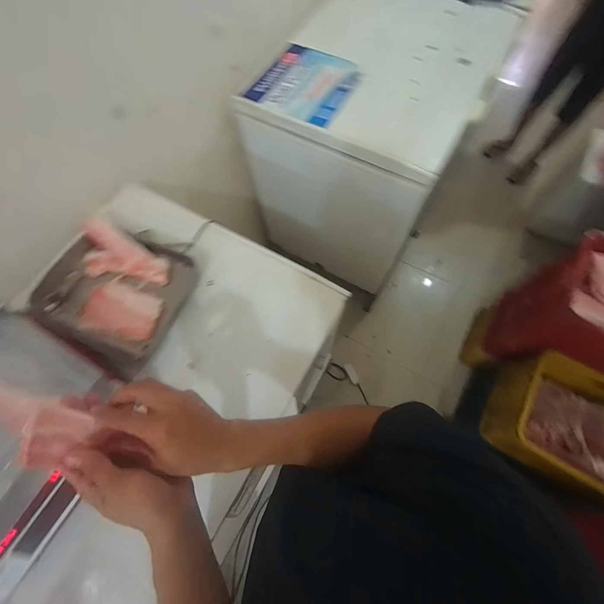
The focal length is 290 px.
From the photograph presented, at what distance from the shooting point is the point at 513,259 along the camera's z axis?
1.822 metres

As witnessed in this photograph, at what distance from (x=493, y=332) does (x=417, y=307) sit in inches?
14.21

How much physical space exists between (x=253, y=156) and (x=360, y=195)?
53.4 cm

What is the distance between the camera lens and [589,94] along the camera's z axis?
4.900ft

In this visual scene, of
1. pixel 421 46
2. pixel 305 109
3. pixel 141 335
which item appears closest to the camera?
pixel 141 335

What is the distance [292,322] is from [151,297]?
0.314 m

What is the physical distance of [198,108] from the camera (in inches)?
37.34

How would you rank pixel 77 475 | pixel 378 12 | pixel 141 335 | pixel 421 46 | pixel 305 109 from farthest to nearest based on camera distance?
pixel 378 12 > pixel 421 46 > pixel 305 109 > pixel 141 335 > pixel 77 475

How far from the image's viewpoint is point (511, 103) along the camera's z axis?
184.7 cm

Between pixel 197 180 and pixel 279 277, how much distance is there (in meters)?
0.707

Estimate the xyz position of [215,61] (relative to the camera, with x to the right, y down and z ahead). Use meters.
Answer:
(-0.271, -0.751, 0.902)

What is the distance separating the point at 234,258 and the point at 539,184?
201.8 cm

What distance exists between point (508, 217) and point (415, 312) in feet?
3.515

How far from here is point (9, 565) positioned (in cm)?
43.1

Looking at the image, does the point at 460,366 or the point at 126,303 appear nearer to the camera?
the point at 126,303

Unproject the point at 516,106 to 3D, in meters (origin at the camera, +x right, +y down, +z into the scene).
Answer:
(1.366, -1.245, 1.834)

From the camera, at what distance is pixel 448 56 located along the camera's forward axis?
34.51 inches

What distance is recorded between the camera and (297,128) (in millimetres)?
806

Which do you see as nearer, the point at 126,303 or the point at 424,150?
the point at 126,303

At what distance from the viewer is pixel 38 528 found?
449 mm

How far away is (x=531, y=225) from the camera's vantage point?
5.841 ft

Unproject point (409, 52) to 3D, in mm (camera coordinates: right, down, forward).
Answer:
(341, -792, 916)
